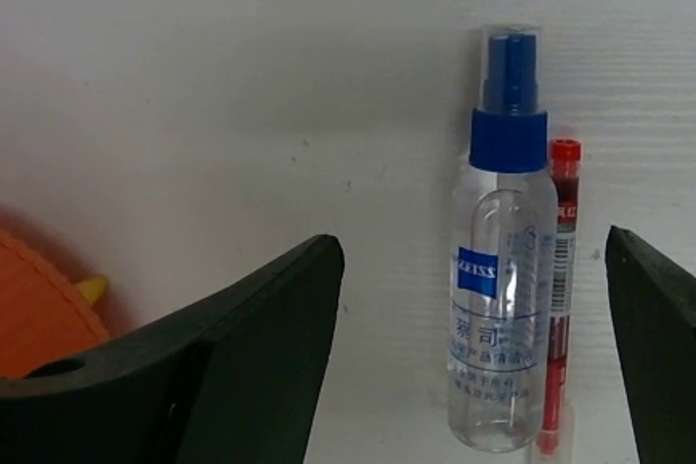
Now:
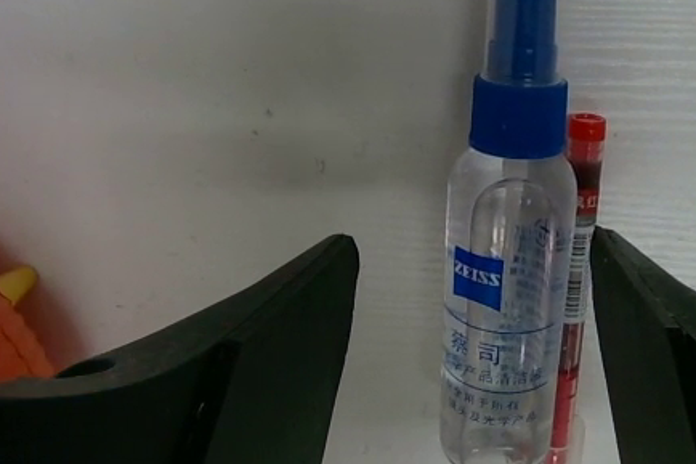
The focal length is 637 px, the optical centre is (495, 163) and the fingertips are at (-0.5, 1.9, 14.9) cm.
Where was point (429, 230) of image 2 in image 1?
[437, 239]
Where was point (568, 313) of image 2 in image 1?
[554, 308]
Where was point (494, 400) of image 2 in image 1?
[493, 378]
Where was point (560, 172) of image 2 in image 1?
[544, 185]
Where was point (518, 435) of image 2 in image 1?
[514, 413]
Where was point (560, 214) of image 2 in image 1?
[544, 221]
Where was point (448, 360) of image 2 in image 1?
[454, 347]
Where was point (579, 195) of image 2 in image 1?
[560, 205]
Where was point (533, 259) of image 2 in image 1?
[523, 260]
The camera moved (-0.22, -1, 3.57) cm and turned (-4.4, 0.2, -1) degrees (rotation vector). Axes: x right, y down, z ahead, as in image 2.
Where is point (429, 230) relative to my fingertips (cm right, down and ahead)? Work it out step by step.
Same point in image 1: (437, 239)
Lens distortion: small
Corrected for the turn = (437, 239) rotated by (4.4, -0.2, 1) degrees = (434, 189)
Parallax in y = 189 - 230 = -41 px
Pixels from centre = 189 - 163 = 26 px
Depth = (focal length * move down - pixels from centre * move ahead) / parallax = (637 * (-1) - 26 * 3.57) / (-41) = (-637 - 92.82) / (-41) = -729.82 / (-41) = 17.8 cm
Right of the camera = (x - centre x) * depth / focal length = (429 - 495) * 17.8 / 637 = -1.8 cm
Down from the camera = (y - centre y) * depth / focal length = (230 - 163) * 17.8 / 637 = 1.9 cm
From the fingertips = (right, down, depth) - fingertips = (-1.8, 1.9, 17.8) - (-0.5, 1.9, 14.9) = (-1.3, 0.0, 2.9) cm
Would closing now pinch that exact spot? no
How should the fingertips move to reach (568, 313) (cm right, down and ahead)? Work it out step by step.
Same point in image 1: (554, 308)
Lens distortion: small
Corrected for the turn = (554, 308) rotated by (4.4, -0.2, 1) degrees = (549, 258)
Parallax in y = 258 - 313 = -55 px
Pixels from centre = 258 - 163 = 95 px
Depth = (focal length * move down - pixels from centre * move ahead) / parallax = (637 * (-1) - 95 * 3.57) / (-55) = (-637 - 339.15) / (-55) = -976.15 / (-55) = 17.7 cm
Right of the camera = (x - centre x) * depth / focal length = (568 - 495) * 17.7 / 637 = 2.0 cm
Down from the camera = (y - centre y) * depth / focal length = (313 - 163) * 17.7 / 637 = 4.2 cm
From the fingertips = (right, down, depth) - fingertips = (2.0, 4.2, 17.7) - (-0.5, 1.9, 14.9) = (2.5, 2.3, 2.8) cm
Would closing now pinch that exact spot? no
